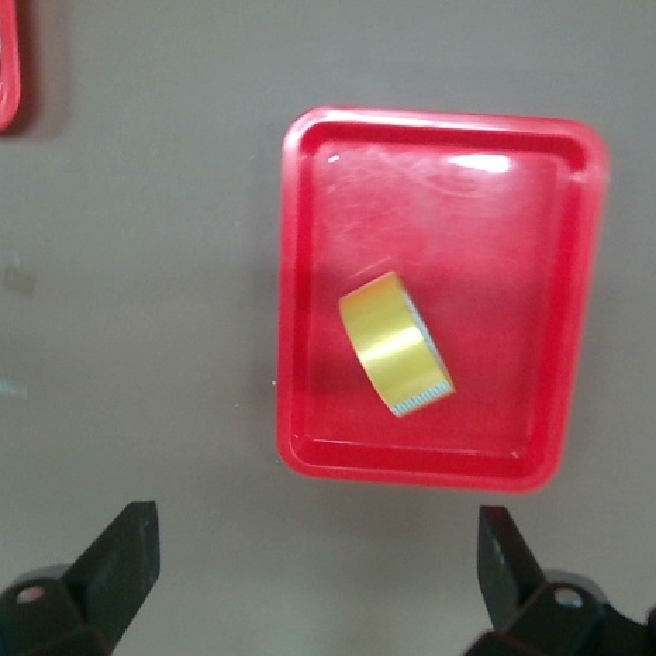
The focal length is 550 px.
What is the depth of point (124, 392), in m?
0.539
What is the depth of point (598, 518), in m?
0.547
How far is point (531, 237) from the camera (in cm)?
48.1
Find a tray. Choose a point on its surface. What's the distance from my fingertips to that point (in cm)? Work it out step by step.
Where the fingertips would meet: pixel (323, 518), depth ≈ 16.4 cm
Tray: pixel (328, 232), depth ≈ 48.9 cm
Ahead = object depth - fingertip depth = 48.9 - 16.4 = 32.5 cm
Right of the fingertips ≈ -1.7 cm
Down from the fingertips ≈ -13.8 cm
Straight-line distance = √(ahead² + right² + down²) = √(32.5² + (-1.7)² + (-13.8)²) = 35.3 cm
